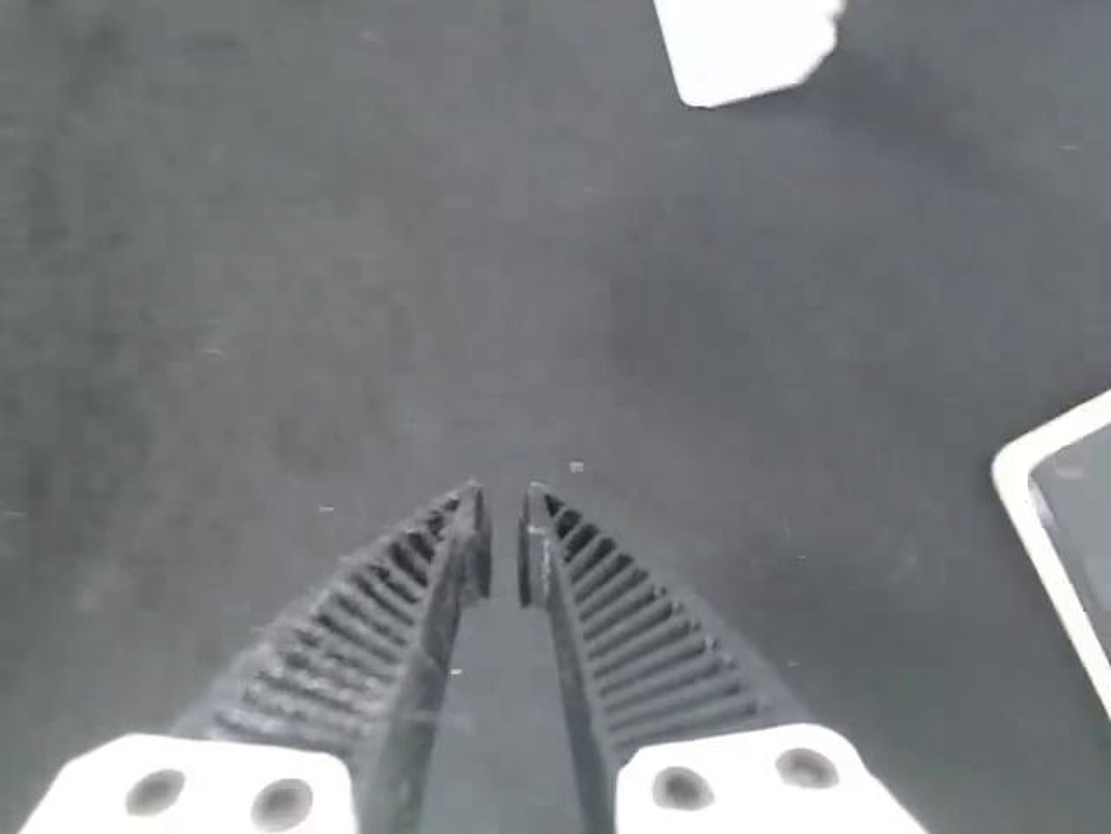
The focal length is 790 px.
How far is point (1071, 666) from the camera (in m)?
0.188
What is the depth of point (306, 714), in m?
0.084
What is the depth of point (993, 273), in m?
0.190
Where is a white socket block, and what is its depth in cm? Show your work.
Location: (747, 42)
Endpoints: (667, 53), (830, 53)
Apparent size = 830 - 667 = 163 px
Real size ≈ 3.9 cm
Distance = focal length * real size / apparent size = 790 * 3.9 / 163 = 18.9 cm
